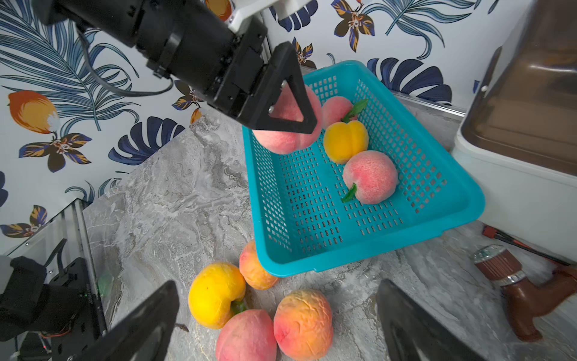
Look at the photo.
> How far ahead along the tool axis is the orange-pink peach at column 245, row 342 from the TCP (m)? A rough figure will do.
Approximately 0.06 m.
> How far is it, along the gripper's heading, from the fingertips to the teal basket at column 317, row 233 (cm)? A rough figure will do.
That'd be 20 cm.
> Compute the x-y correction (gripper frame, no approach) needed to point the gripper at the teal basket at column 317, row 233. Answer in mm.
The in-plane displacement from the gripper axis to the teal basket at column 317, row 233 amounts to 62 mm to the right and 145 mm down.
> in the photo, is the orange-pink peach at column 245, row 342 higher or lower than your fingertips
In the photo, the orange-pink peach at column 245, row 342 appears lower than the fingertips.
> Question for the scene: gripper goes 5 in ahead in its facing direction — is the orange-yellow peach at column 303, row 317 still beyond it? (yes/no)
no
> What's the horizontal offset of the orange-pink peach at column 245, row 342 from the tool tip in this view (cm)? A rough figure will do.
4 cm to the left, more or less.
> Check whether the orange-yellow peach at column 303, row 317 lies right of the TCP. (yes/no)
yes
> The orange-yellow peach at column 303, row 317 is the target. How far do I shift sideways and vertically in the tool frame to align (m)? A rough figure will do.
It's 0.03 m to the right and 0.15 m down in the gripper's frame.
